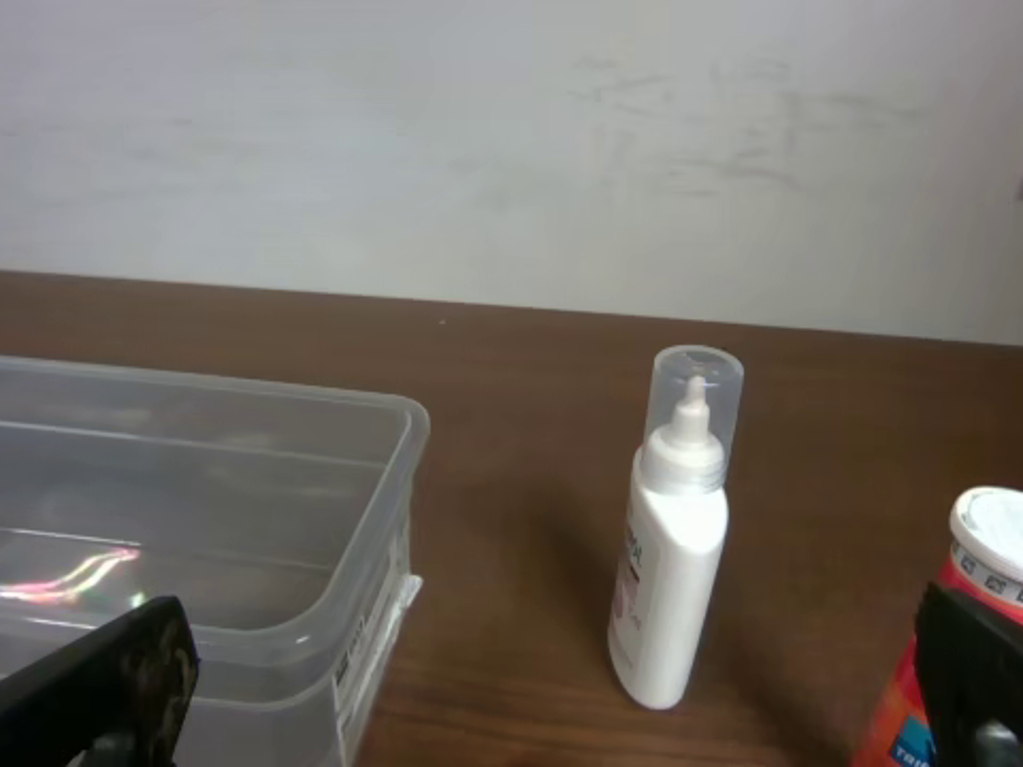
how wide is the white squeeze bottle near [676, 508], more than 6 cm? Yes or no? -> No
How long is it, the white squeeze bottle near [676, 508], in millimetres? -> 144 mm
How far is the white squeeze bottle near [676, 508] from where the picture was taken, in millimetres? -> 236 mm
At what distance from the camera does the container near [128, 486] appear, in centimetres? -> 32.4 cm
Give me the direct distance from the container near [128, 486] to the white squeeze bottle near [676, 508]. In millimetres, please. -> 255 mm
